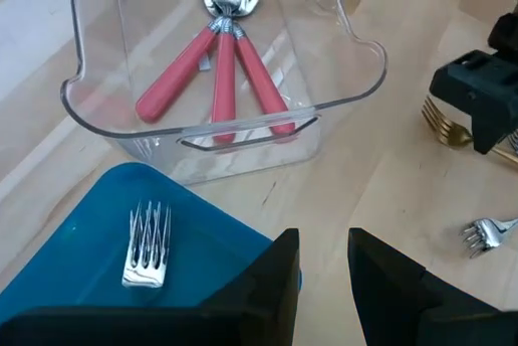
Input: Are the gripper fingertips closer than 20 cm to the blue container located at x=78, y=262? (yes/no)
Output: yes
